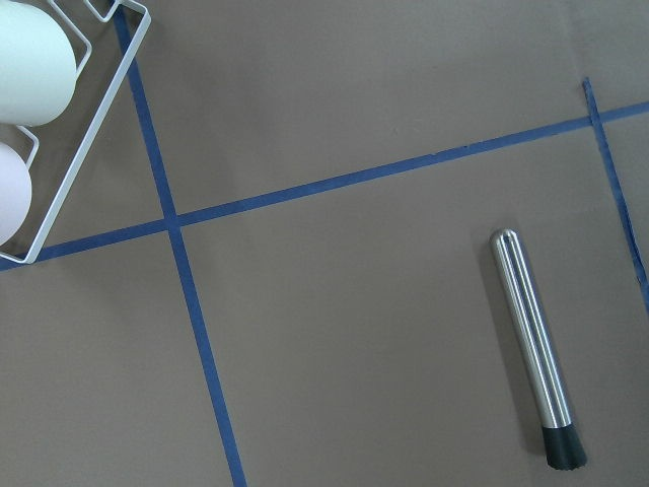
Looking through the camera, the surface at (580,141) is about 44.3 centimeters away.
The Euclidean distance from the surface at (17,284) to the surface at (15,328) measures 3.4 centimeters.
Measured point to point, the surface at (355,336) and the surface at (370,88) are 21.7 centimeters apart.
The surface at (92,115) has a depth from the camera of 38.3 centimeters.
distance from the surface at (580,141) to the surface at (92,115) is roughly 43.3 centimeters
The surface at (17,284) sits 36.8 centimeters from the camera.
